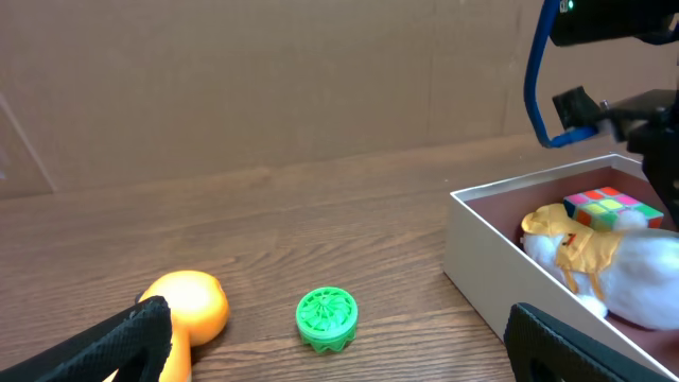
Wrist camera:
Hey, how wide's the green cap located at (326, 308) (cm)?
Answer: Roughly 5 cm
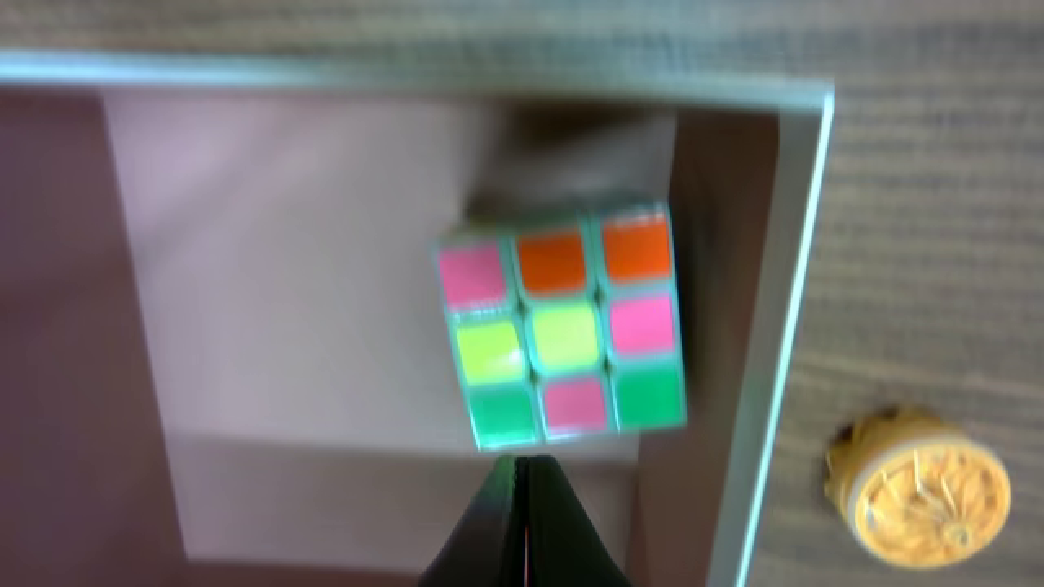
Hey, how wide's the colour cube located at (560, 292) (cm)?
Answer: Roughly 6 cm
